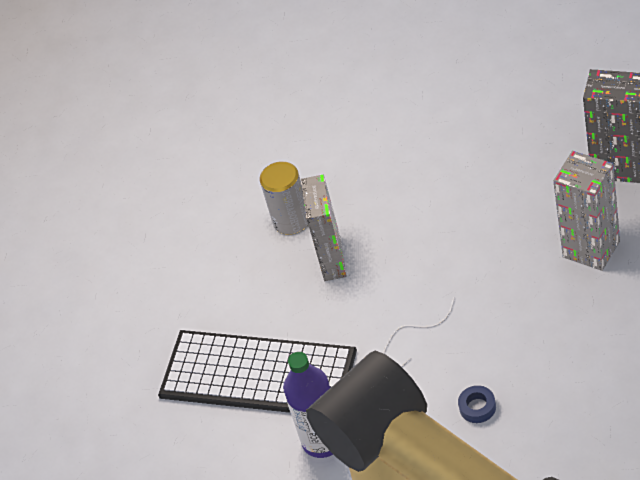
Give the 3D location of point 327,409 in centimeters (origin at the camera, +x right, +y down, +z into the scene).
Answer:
(0.9, 21.0, 240.9)

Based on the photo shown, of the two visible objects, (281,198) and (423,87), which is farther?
(423,87)

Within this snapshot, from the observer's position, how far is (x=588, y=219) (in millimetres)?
3055

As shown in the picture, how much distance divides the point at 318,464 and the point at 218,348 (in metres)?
0.280

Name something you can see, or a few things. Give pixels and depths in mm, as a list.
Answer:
- box (587, 210): 3038 mm
- keyboard (243, 369): 3126 mm

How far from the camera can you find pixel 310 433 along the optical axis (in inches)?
116.66

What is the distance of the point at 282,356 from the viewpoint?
10.265 feet

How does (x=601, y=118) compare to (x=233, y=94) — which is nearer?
(x=601, y=118)

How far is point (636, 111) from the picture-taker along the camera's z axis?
10.190 ft

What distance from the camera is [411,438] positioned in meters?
2.416

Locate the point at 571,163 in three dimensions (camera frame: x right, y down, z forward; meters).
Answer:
(0.392, -0.119, 3.039)

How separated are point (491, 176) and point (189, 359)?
606 millimetres

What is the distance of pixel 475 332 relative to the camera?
311.3 cm

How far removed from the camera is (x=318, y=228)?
10.251 feet

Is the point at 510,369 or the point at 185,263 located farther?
the point at 185,263

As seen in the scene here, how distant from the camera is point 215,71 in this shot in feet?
11.748

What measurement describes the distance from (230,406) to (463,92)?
2.424ft

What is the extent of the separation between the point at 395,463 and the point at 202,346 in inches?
31.47
